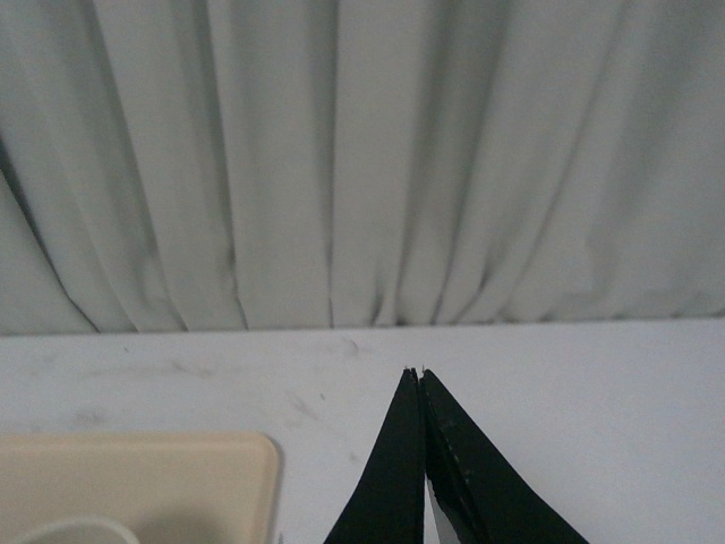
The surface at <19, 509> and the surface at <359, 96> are 41.7 cm apart.
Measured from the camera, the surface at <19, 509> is 35.1 cm away.
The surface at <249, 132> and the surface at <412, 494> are 35.1 cm apart.
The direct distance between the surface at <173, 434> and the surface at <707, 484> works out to 45.6 cm.
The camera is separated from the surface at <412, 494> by 6.3 cm.
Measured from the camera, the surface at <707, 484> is 37.2 cm away.
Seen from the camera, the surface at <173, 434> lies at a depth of 39.9 cm.
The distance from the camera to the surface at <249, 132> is 36.5 cm.
